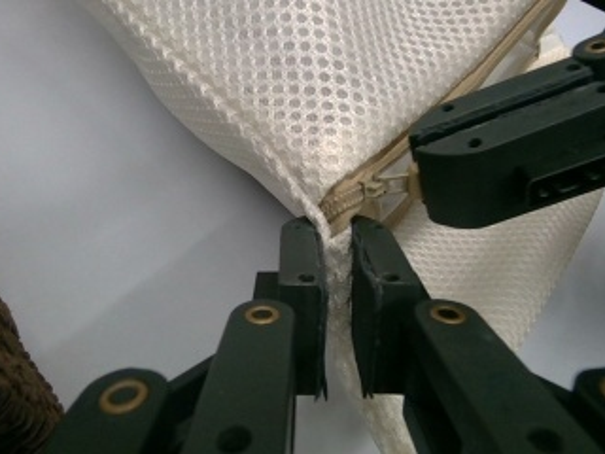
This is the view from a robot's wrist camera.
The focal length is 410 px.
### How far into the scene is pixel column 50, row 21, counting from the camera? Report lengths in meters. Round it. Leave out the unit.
0.20

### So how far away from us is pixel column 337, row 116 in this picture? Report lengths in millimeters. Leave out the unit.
98

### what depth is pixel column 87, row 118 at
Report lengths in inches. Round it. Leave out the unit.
7

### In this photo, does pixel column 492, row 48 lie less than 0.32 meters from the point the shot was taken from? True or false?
True

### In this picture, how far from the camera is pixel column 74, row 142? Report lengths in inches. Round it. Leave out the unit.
6

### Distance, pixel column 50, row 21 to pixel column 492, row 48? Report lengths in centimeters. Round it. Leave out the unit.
20

